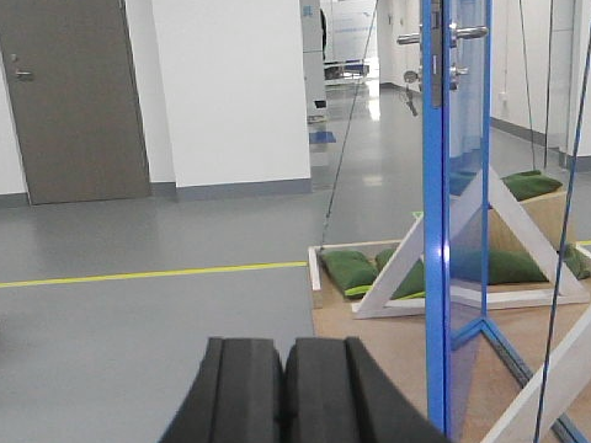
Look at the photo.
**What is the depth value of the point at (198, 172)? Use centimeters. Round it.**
431 centimeters

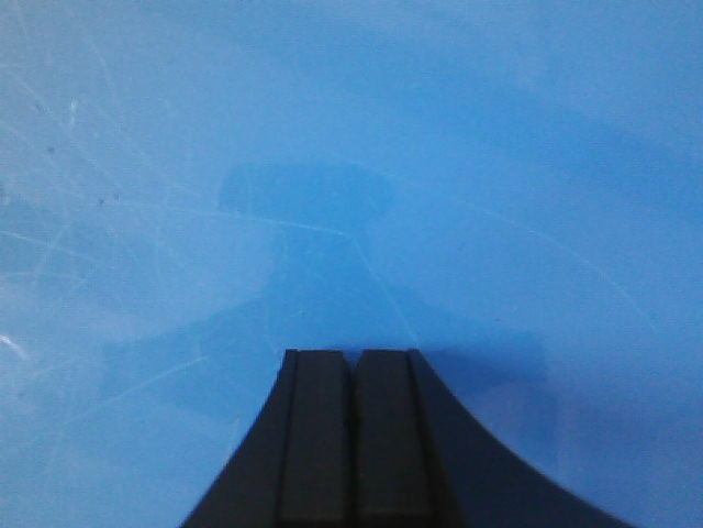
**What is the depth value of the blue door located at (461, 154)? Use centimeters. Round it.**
12 centimeters

